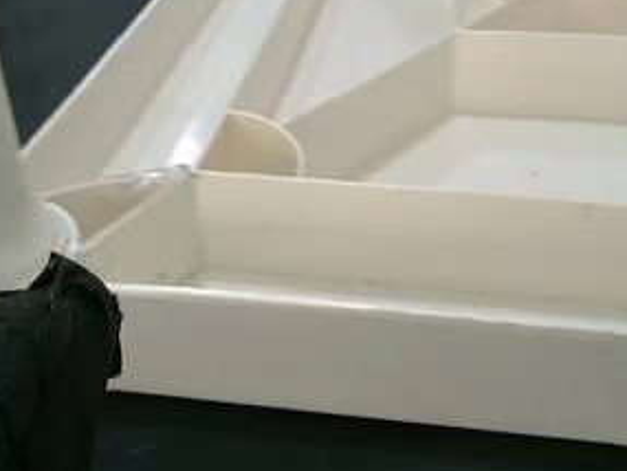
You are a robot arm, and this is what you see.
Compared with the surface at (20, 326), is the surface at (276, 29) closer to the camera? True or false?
false
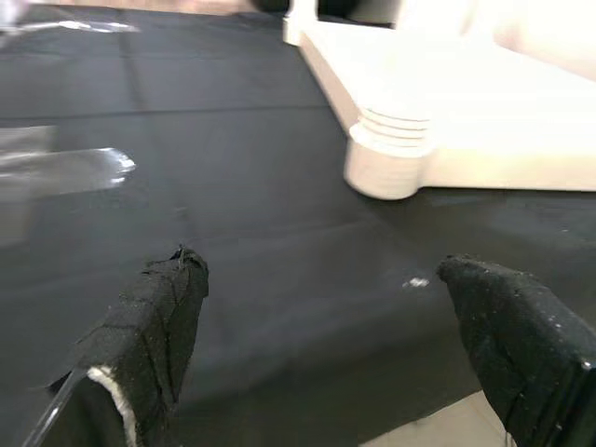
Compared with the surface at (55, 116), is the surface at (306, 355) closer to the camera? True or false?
true
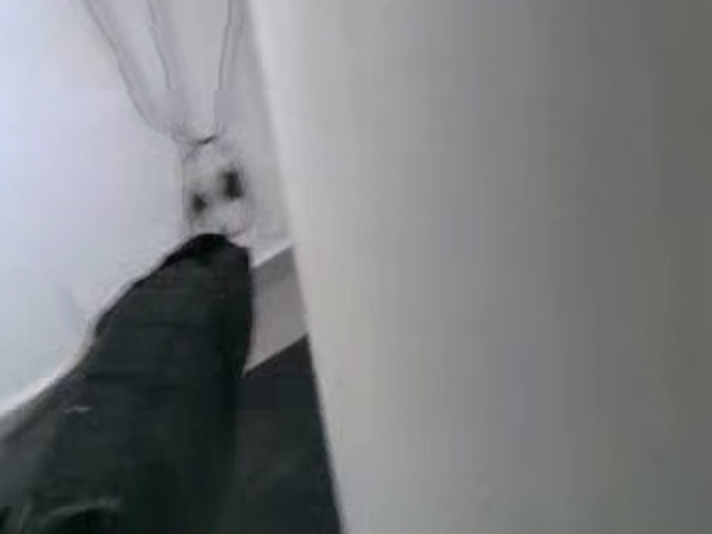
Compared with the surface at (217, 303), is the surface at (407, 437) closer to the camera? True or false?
true
